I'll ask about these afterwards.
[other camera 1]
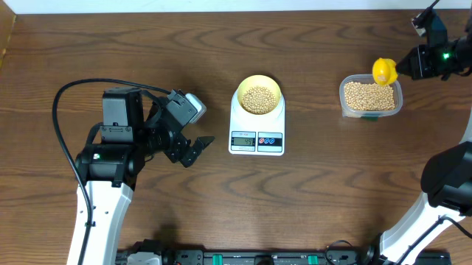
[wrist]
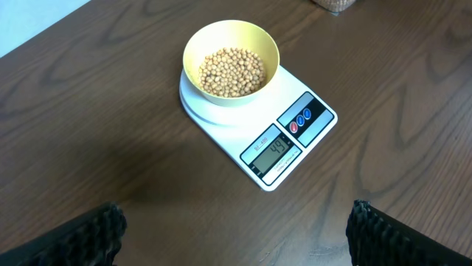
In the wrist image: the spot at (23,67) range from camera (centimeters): 39.2
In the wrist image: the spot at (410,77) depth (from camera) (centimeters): 38.0
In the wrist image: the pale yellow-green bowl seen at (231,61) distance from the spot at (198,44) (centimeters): 4.9
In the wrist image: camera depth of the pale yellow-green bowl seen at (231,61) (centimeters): 33.0
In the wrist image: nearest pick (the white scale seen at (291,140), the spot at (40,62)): white scale seen at (291,140)
